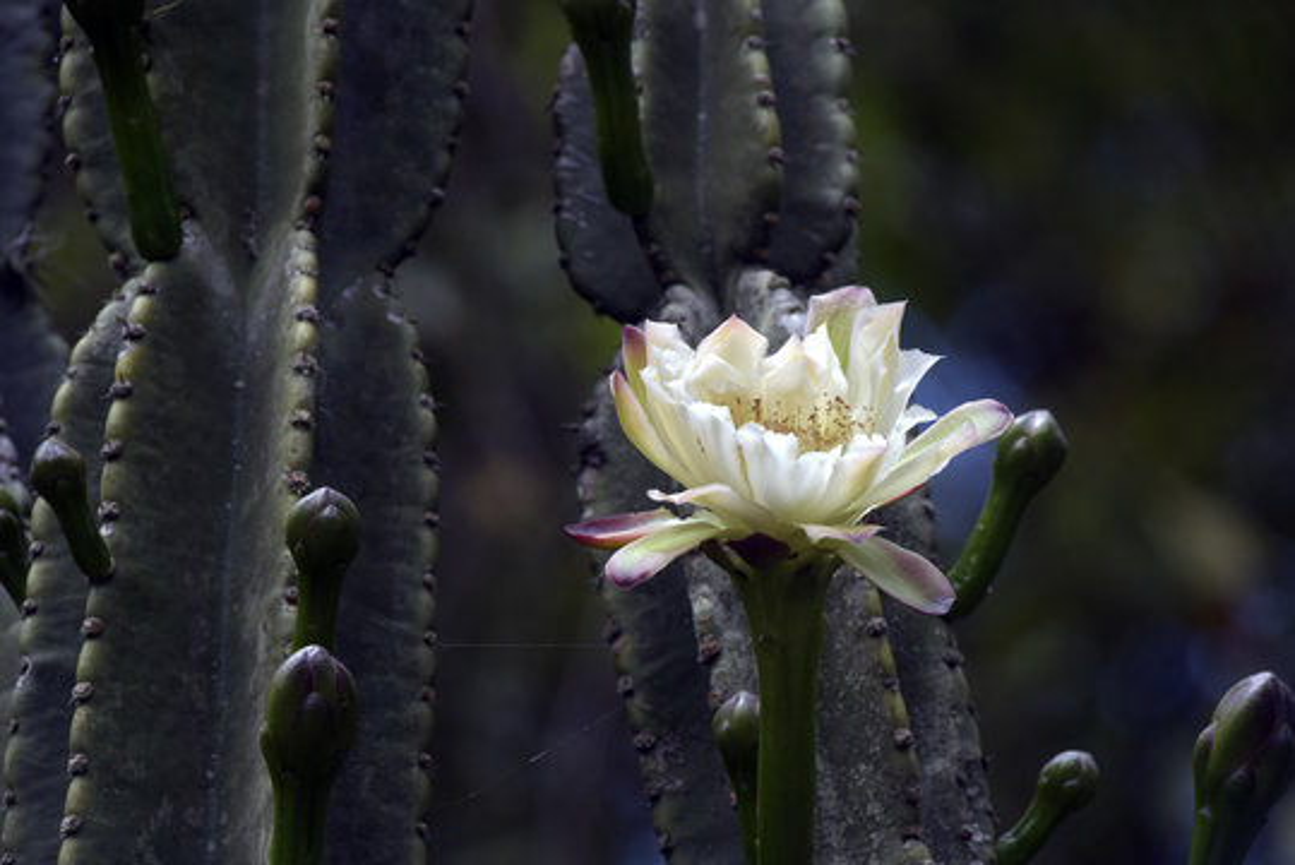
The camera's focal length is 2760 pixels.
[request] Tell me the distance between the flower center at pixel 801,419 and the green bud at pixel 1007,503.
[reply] Somewhere around 0.147 m.
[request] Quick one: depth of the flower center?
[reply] Close to 0.834 m.
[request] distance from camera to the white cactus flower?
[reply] Roughly 0.790 m from the viewpoint.
